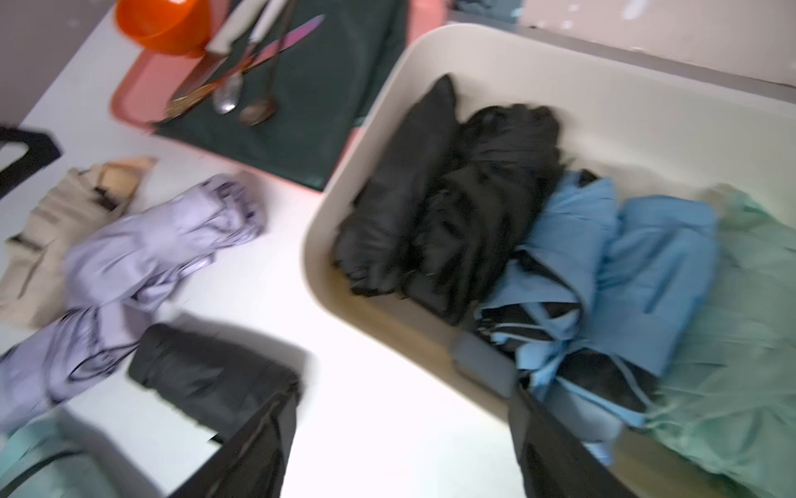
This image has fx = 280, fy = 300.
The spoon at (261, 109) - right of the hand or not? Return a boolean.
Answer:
false
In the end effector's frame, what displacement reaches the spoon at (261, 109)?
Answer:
0.162 m to the left, 0.076 m up, 0.288 m forward
